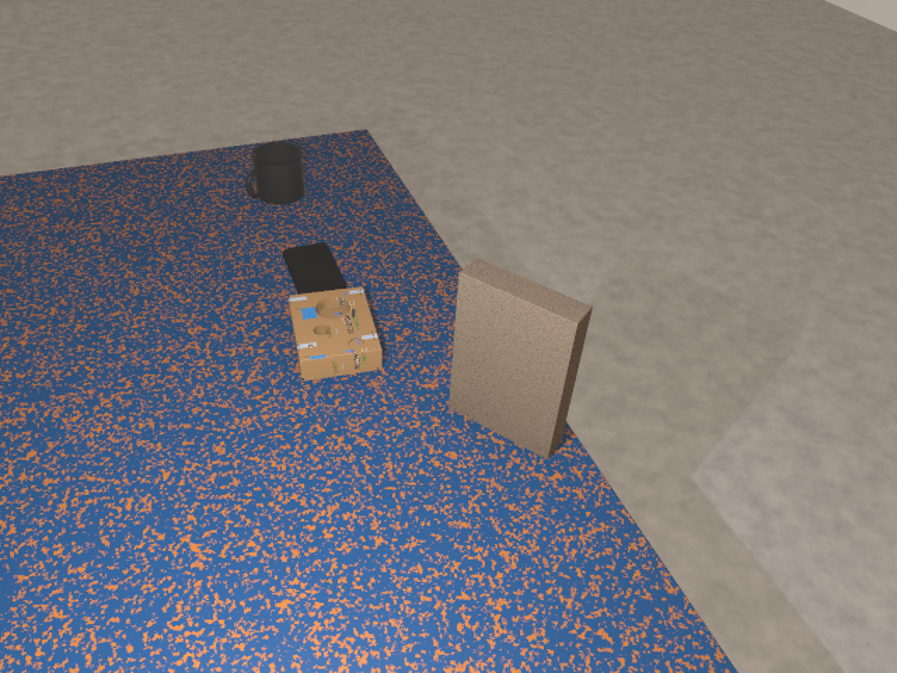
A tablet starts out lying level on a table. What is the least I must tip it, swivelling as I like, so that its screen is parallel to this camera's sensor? roughly 49°
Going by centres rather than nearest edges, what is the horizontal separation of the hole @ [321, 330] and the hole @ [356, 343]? roughly 5.7 cm
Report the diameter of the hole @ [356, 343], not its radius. roughly 2.2 cm
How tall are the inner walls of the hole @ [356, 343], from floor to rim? roughly 0.3 cm
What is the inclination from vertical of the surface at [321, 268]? roughly 90°
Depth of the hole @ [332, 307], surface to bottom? roughly 1.9 cm
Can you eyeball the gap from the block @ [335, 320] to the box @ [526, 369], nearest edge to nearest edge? roughly 11.7 cm
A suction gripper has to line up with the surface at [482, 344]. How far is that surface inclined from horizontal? roughly 90°
